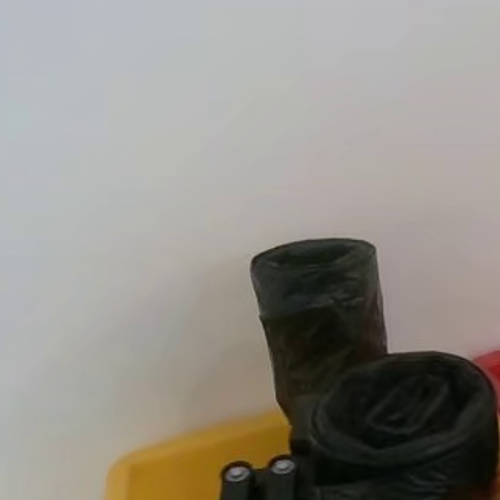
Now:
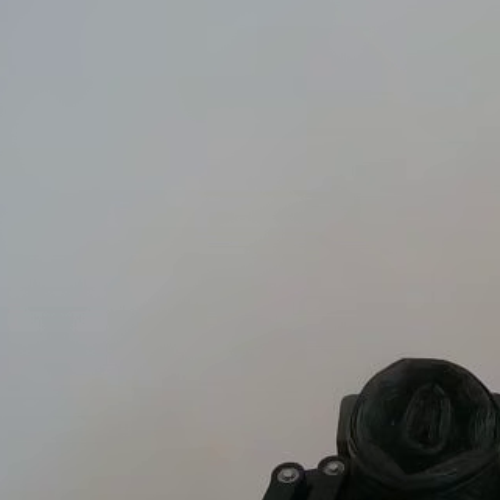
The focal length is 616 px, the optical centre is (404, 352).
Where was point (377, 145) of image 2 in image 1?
out of view
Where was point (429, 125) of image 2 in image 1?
out of view
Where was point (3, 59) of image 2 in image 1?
out of view
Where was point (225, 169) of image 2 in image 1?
out of view
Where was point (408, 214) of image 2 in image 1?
out of view
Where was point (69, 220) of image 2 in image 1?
out of view
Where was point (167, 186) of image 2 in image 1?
out of view
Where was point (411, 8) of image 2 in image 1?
out of view
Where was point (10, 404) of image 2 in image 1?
out of view
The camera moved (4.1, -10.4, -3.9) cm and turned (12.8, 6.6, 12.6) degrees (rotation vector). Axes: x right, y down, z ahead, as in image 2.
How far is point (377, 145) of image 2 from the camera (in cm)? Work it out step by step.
In image 1: out of view, so can't triangulate
Depth ≈ 33.1 cm
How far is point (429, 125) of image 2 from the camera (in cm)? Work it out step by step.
In image 1: out of view, so can't triangulate
Depth ≈ 34.5 cm
